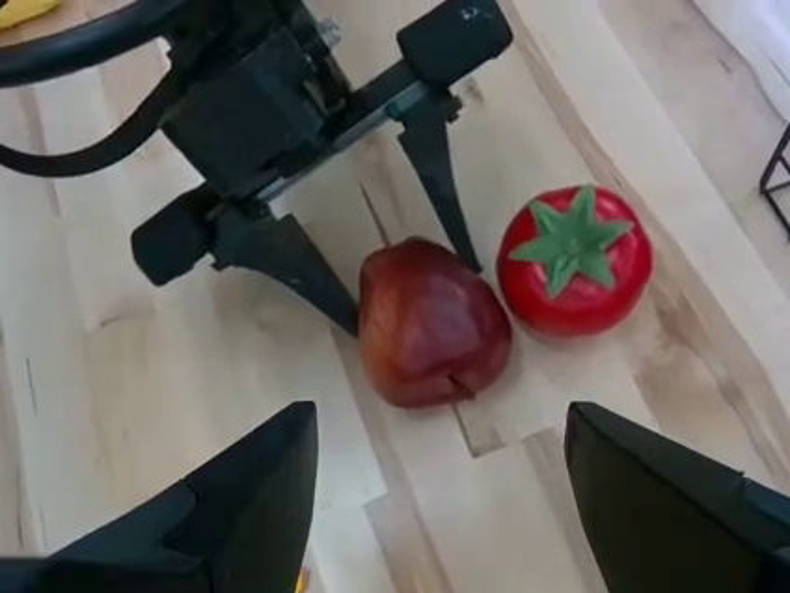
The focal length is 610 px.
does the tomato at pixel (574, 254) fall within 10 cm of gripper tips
no
